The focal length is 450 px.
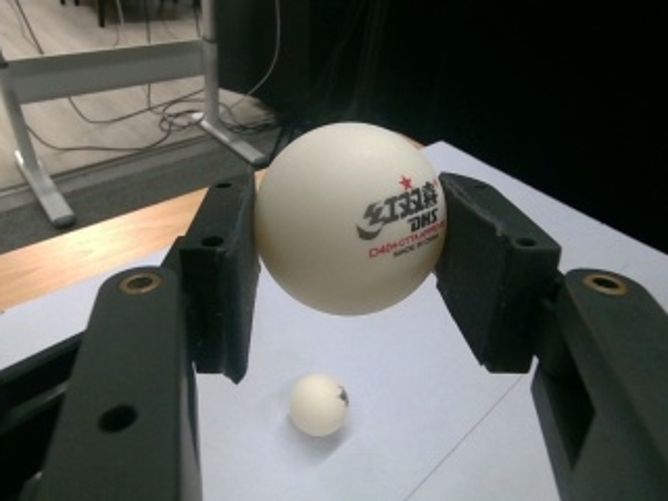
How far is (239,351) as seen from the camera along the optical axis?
8.7cm

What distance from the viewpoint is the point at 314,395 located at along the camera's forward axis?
0.288m

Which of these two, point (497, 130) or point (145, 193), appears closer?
point (497, 130)

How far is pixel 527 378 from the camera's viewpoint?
1.223 feet

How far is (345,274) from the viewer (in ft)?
0.325

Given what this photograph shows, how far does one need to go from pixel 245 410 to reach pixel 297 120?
2006 millimetres

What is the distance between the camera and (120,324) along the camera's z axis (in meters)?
0.064

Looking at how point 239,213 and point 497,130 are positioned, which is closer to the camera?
point 239,213

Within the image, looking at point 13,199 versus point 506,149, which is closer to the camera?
point 506,149

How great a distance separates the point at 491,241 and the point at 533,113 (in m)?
1.356

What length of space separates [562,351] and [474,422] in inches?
11.20

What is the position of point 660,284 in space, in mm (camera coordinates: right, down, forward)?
(354, 37, 501)

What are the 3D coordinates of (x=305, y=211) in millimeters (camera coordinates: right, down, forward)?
(-6, -8, 97)

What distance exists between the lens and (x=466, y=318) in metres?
0.098

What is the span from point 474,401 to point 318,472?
13.5cm

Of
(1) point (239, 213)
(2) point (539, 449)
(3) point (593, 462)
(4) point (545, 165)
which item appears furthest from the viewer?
(4) point (545, 165)

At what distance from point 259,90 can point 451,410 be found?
6.304 feet

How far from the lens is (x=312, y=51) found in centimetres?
178.4

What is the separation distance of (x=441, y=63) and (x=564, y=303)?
154.7cm

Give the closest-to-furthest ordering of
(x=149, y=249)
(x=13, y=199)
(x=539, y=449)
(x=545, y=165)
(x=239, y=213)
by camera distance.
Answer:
(x=239, y=213) < (x=539, y=449) < (x=149, y=249) < (x=545, y=165) < (x=13, y=199)

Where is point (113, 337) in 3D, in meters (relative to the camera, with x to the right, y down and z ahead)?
(-0.031, 0.012, 0.062)

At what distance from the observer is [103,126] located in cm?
199.1

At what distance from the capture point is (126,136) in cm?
195.4
